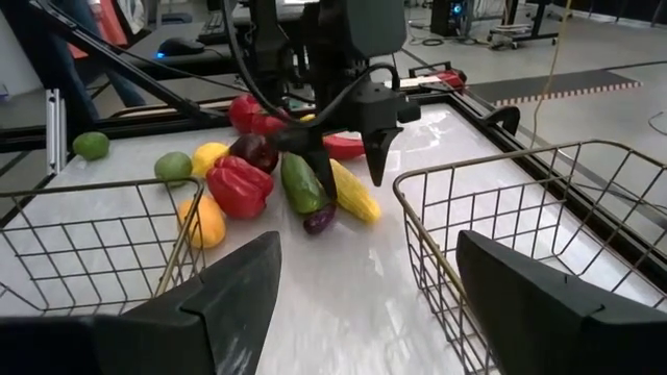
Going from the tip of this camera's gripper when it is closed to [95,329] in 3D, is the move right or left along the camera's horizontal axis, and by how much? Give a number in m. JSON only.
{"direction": "left", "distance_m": 0.037}

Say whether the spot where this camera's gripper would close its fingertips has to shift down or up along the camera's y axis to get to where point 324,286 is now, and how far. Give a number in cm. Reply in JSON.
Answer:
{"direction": "down", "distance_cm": 8.1}

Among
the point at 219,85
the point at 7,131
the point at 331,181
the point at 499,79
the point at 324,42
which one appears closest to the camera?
the point at 324,42

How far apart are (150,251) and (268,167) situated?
188 millimetres

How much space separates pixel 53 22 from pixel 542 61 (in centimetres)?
410.8

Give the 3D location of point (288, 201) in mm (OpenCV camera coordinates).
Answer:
(-69, 16, 467)

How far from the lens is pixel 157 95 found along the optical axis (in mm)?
635

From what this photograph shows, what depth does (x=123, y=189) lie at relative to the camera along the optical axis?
0.515 metres

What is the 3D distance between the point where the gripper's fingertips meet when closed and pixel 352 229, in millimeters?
306

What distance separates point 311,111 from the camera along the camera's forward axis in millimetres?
701

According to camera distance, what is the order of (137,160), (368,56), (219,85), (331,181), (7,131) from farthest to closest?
1. (219,85)
2. (7,131)
3. (137,160)
4. (331,181)
5. (368,56)

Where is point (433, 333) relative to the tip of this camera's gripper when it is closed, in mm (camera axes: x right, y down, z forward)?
(73, 109, 189)

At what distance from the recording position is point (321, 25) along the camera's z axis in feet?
1.045

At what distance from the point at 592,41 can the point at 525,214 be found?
504.9 cm

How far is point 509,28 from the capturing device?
3.963m

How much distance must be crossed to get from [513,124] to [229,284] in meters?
0.649

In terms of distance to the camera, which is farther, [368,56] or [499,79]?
[499,79]

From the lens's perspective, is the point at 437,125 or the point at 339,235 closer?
the point at 339,235

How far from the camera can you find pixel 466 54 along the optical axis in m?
3.868

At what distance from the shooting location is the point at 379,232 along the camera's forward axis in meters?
0.408

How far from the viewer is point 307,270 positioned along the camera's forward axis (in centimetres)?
36.6

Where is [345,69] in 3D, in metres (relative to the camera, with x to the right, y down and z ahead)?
(0.008, -0.126, 0.354)

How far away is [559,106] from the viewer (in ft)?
8.752

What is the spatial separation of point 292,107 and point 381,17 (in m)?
0.439

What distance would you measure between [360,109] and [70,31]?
538 mm

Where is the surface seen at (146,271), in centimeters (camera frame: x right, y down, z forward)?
(-21.3, 9.1, 37.3)

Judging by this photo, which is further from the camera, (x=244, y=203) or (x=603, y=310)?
(x=244, y=203)
